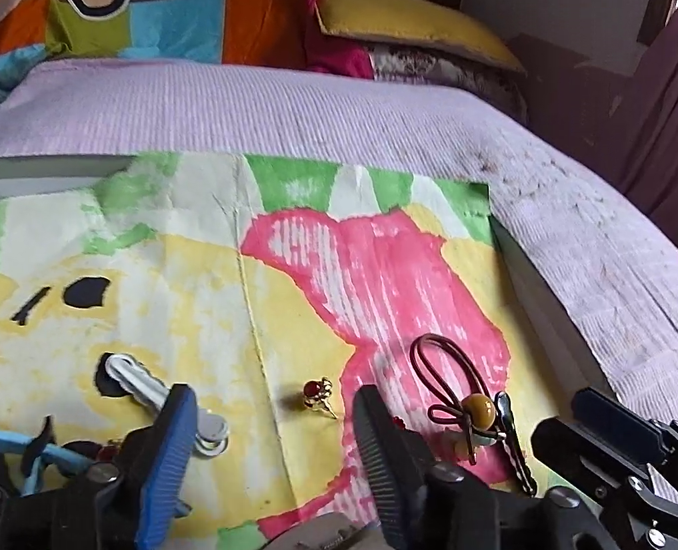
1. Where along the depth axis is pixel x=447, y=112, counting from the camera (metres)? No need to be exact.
0.43 m.
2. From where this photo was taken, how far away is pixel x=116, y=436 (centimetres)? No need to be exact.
12 cm.
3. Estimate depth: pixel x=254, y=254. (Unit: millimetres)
212 mm.
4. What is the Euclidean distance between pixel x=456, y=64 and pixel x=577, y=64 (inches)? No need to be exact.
17 in.
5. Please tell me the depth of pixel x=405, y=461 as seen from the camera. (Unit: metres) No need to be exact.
0.08 m.
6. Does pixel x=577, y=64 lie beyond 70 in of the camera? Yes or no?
No.
